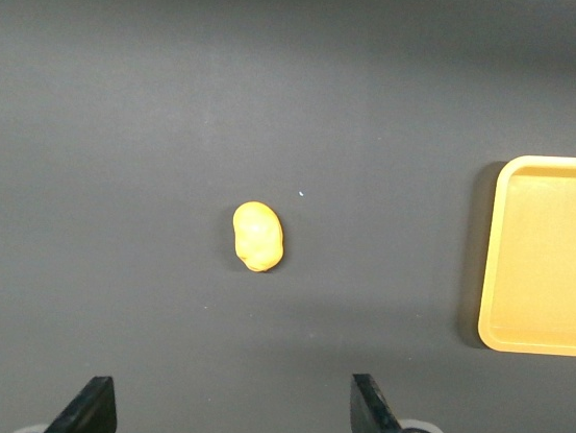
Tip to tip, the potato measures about 3.7 inches.
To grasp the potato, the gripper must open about 2.6 inches.
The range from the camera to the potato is 20.9 inches.
